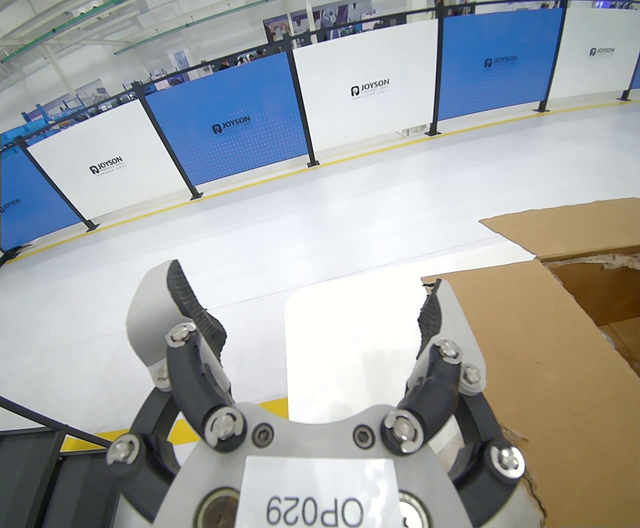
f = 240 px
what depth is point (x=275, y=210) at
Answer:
Depth: 2.1 m.
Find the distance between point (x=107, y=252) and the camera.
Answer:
Looks like 2.2 m.
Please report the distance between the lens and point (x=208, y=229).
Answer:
Point (x=208, y=229) sits about 2.1 m away.
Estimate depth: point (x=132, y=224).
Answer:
The camera is 2.6 m from point (x=132, y=224).
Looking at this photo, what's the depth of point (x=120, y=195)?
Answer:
Close to 2.6 m.
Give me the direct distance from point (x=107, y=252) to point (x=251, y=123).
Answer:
Estimated: 1.9 m.
